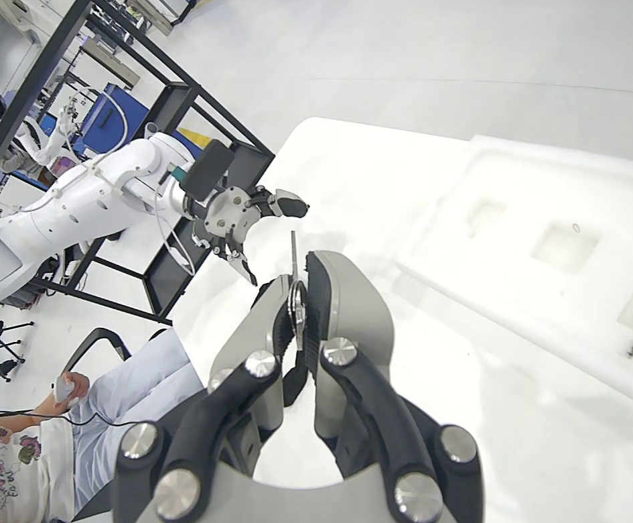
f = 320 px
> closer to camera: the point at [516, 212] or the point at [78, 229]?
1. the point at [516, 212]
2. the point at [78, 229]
1
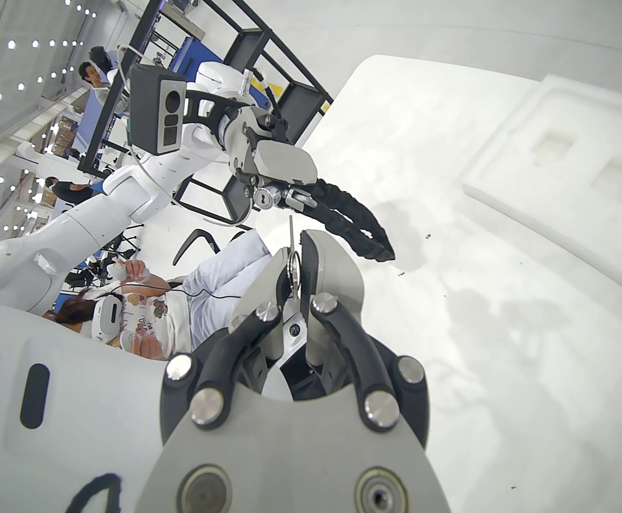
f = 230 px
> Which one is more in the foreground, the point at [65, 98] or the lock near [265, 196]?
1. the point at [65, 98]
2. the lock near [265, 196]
2
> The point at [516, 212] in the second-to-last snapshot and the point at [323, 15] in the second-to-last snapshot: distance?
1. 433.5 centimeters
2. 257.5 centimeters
2
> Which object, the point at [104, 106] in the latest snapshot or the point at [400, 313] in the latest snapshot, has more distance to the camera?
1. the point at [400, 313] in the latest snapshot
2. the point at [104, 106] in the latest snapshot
2
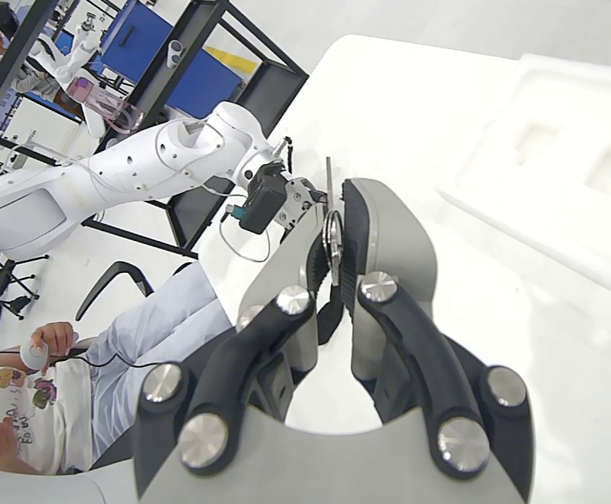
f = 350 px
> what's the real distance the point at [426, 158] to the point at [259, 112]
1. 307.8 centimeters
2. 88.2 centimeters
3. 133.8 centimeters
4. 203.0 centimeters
2
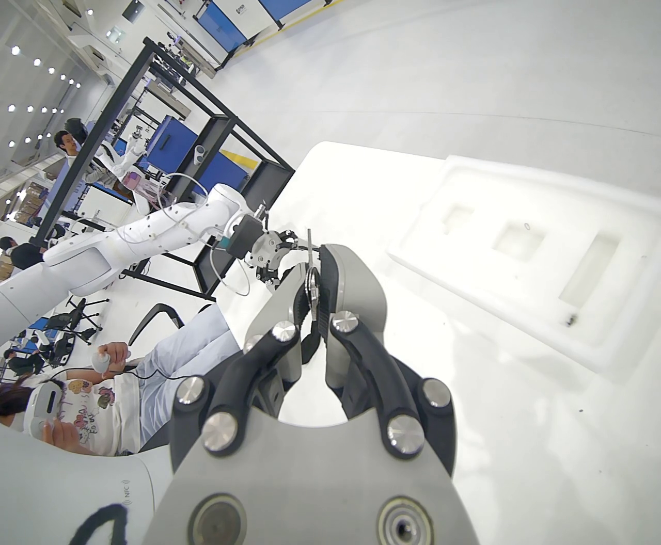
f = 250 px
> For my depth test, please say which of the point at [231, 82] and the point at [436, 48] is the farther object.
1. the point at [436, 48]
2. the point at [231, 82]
2
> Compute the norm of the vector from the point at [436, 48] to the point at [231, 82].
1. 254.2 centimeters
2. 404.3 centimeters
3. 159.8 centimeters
2
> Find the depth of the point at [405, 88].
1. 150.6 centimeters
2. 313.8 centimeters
1
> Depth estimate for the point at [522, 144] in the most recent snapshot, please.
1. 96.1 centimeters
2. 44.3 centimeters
1
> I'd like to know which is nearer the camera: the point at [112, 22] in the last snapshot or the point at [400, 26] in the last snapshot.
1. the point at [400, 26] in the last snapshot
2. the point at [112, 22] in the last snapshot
1
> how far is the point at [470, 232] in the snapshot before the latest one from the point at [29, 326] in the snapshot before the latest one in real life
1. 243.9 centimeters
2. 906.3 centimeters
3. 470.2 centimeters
3
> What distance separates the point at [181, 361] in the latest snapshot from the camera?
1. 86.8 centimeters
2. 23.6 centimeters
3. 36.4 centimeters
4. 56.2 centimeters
1
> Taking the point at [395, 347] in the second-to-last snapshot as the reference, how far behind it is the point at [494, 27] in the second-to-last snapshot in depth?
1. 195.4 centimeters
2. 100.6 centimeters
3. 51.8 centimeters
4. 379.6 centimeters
2
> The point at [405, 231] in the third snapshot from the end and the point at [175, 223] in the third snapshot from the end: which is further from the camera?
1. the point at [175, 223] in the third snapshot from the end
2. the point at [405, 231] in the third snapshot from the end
1
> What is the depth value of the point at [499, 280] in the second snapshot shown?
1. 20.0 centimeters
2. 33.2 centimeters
2
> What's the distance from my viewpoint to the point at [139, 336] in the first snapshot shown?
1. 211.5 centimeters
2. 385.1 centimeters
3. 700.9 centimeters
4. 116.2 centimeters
1
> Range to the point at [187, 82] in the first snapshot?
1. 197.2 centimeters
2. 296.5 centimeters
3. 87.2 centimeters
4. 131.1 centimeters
3
